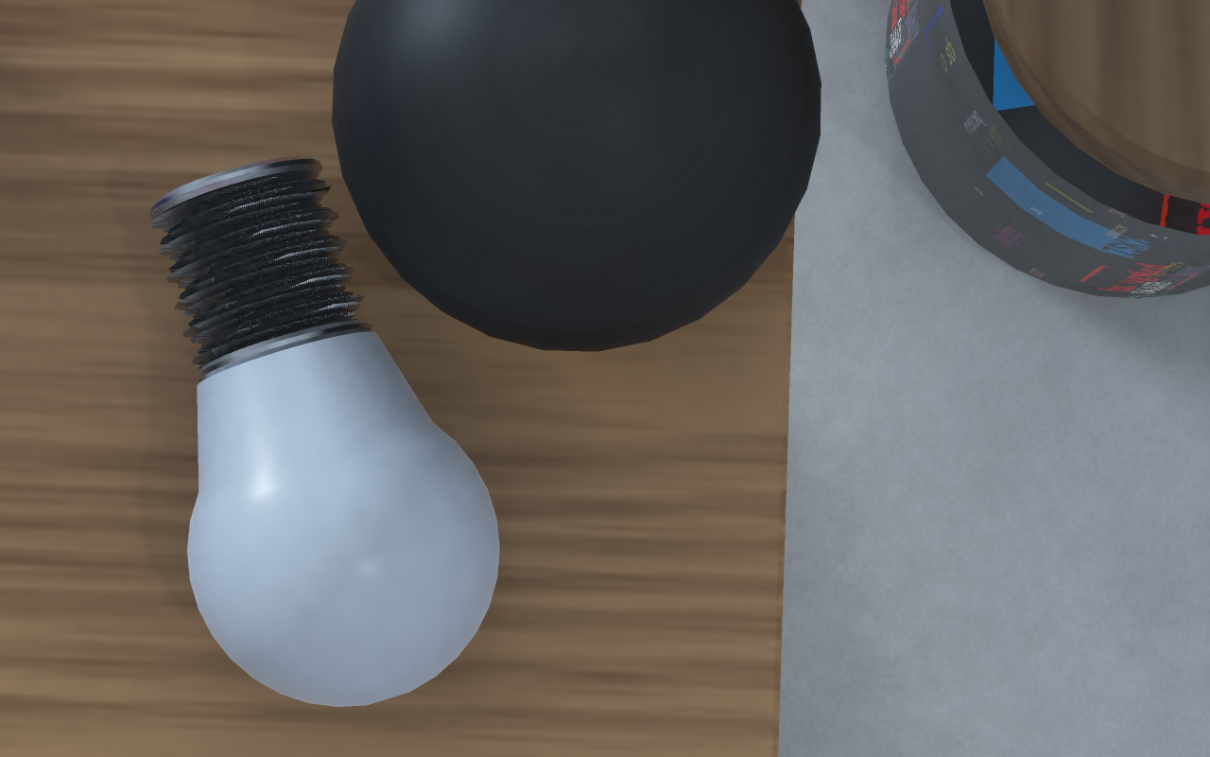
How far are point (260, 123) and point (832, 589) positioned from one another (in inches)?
5.49

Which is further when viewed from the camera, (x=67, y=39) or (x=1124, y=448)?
(x=1124, y=448)

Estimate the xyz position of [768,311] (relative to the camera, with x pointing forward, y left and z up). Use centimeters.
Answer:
(44.3, -2.4, 1.0)

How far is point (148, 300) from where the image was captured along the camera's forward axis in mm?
442

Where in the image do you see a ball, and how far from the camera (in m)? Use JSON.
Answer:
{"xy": [577, 155], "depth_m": 0.379}

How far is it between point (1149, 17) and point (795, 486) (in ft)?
0.424

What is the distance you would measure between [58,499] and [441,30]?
10.2 centimetres

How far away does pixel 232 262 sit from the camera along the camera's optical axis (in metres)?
0.413

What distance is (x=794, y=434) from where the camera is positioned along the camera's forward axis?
52.2 cm

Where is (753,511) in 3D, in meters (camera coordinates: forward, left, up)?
(0.440, -0.022, -0.019)

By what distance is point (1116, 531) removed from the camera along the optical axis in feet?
1.712

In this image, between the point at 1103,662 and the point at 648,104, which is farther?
the point at 1103,662

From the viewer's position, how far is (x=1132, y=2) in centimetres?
42.1

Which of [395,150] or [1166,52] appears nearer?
[395,150]

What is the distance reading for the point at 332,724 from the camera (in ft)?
1.433

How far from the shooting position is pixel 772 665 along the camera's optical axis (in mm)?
438

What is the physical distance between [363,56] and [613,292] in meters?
0.045

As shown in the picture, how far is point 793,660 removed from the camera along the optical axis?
519mm
